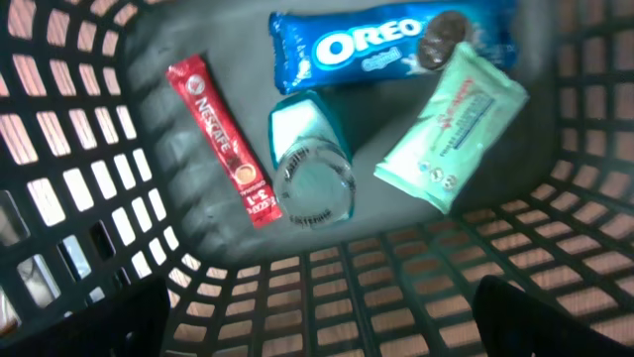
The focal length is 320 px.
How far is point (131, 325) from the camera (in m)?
0.082
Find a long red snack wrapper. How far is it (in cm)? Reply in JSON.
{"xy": [188, 74], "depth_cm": 26.2}
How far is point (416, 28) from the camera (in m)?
0.256
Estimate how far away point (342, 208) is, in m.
0.121
